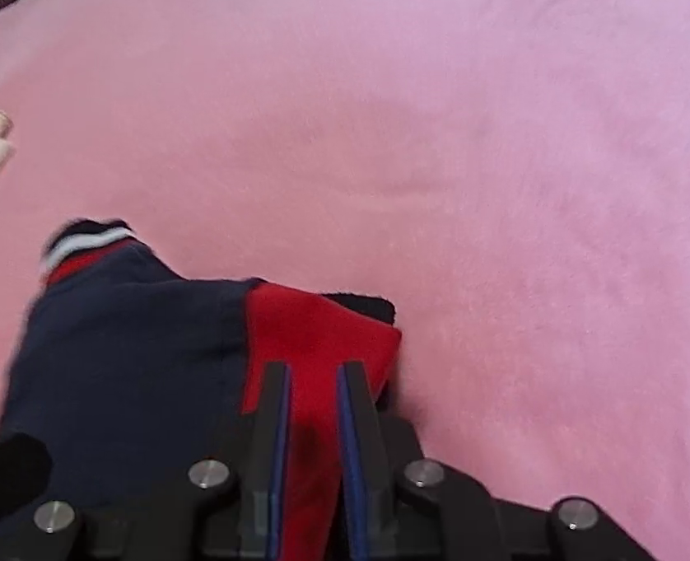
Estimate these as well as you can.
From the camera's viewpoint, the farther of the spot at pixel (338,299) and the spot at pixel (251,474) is the spot at pixel (338,299).
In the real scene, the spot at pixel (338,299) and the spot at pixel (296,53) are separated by 24 cm, point to point.
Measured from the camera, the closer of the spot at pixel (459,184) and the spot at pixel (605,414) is the spot at pixel (605,414).
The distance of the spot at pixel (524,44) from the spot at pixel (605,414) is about 24 cm.
